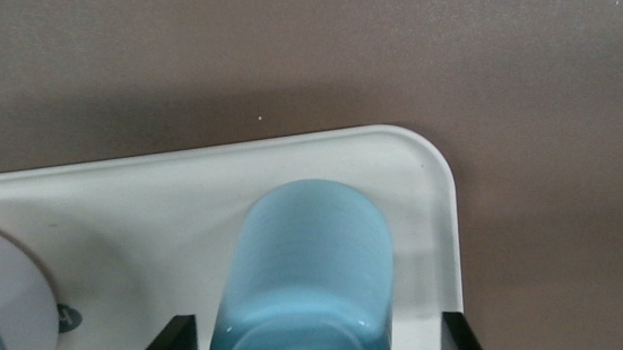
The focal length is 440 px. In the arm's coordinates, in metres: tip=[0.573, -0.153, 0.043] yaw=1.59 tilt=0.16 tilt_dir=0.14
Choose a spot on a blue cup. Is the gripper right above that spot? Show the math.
Blue cup: pixel (305, 302)
Going straight down, the gripper lands at: (320, 323)
Offset right in the picture ~ -0.001 m
Offset up in the picture ~ 0.030 m
Picture right, in the arm's axes = (cos(yaw), sin(yaw)) = (cos(1.59), sin(1.59)) = (-0.019, 1.000)
Picture up, in the arm's axes = (-sin(yaw), cos(yaw)) = (-1.000, -0.019)
Move = offset right * picture right + offset up * picture up = -0.001 * (-0.019, 1.000) + 0.030 * (-1.000, -0.019) = (-0.030, -0.002) m
Goal = tip + move = (0.573, -0.153) + (-0.030, -0.002) = (0.543, -0.155) m
Distance to move = sqrt((-0.030)**2 + (-0.002)**2) = 0.030 m
Lined up (within 0.02 m)? 0.030 >= 0.02, so no
